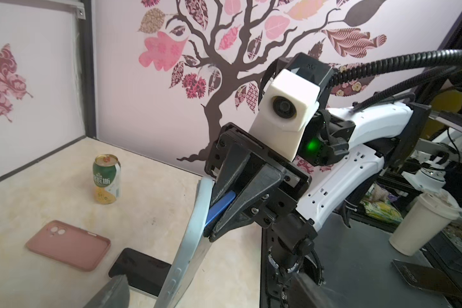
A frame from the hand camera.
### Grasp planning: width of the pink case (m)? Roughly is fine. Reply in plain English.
0.08m wide.

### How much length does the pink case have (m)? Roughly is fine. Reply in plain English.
About 0.16m, I think.

